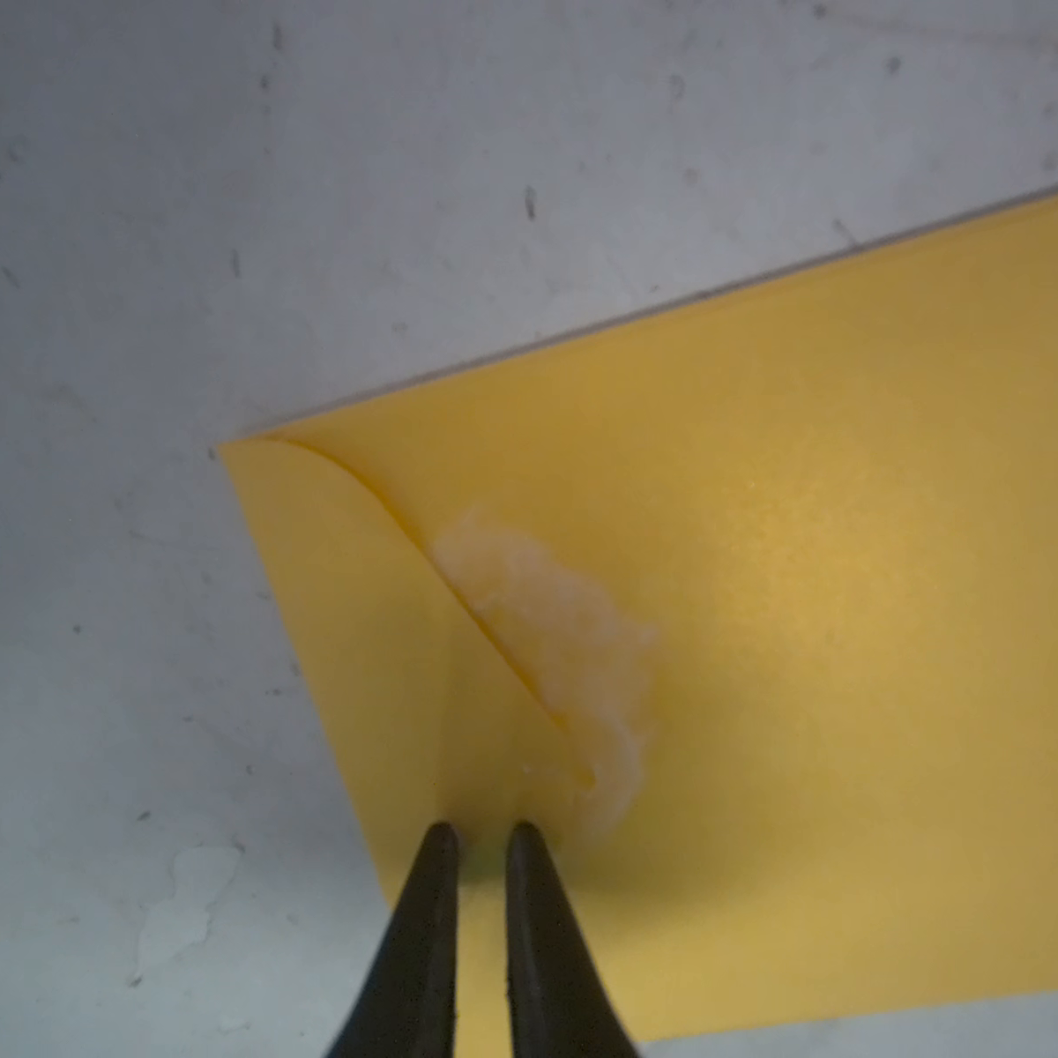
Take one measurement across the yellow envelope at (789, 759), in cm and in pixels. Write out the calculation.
Real size: about 11.1 cm
Edges: (658, 313), (864, 1011)
Apparent size = sqrt((864 - 658)^2 + (1011 - 313)^2) = 728 px
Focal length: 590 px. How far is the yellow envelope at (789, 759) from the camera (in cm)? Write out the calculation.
Depth = focal length * real size / apparent size = 590 * 11.1 / 728 = 9.0 cm
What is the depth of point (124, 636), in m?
0.093
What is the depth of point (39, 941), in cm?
11.2
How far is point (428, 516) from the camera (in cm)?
8.3
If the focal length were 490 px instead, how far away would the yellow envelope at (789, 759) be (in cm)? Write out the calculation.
Depth = focal length * real size / apparent size = 490 * 11.1 / 728 = 7.5 cm
